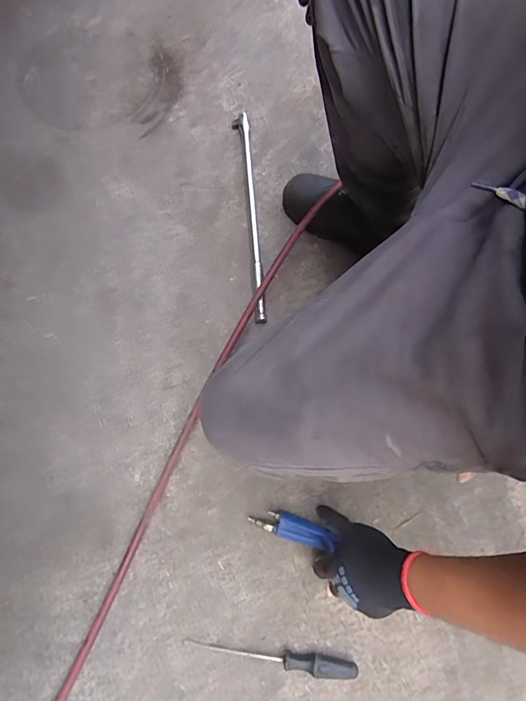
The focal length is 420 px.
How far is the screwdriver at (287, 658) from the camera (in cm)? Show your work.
Opposite edges: (183, 642), (353, 661)
Physical span across the view ≈ 24.1 cm
Span in pixels = √((353 − 183)² + (661 − 642)²) = 171 px
Distance from the camera = focal length × physical span / span in pixels = 420 × 24.1 / 171 = 59.2 cm
